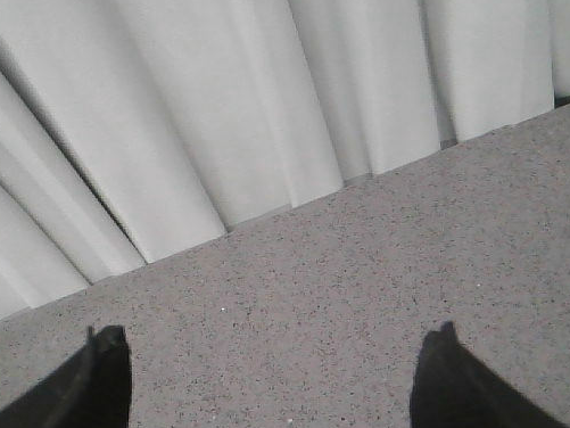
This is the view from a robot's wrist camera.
Input: Along the viewing direction, how far away is point (x=178, y=11)?
Output: 20.7 in
Input: Is point (x=201, y=320) out past 31 in from the camera? (Y/N)
Output: N
Input: Compute the depth of point (x=364, y=394) in camera coordinates.
Output: 20.4 in
Input: Check: point (x=446, y=307) nearer than 44 in to camera? (Y/N)
Output: Y
Input: Looking at this photo, is point (x=253, y=319) or point (x=567, y=416) farther from where the picture was taken?
Output: point (x=253, y=319)
Input: Point (x=310, y=107) is how far from the camera?
Output: 23.9 in
